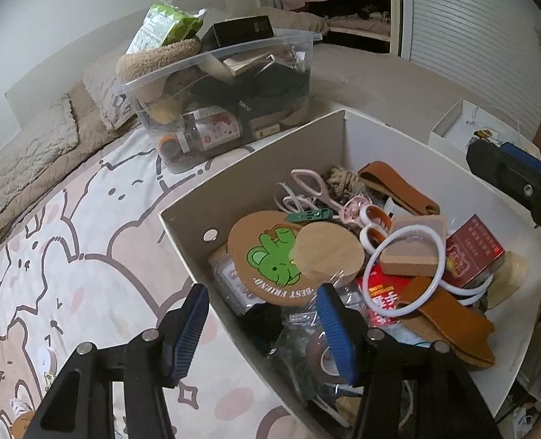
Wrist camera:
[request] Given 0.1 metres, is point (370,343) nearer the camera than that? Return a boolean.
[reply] true
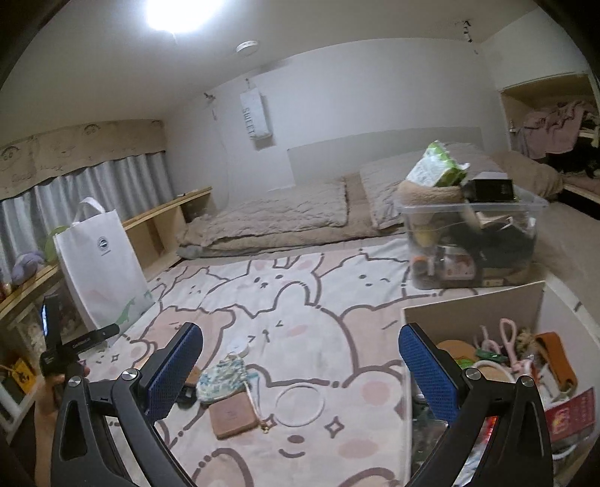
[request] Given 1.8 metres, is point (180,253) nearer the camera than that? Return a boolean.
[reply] true
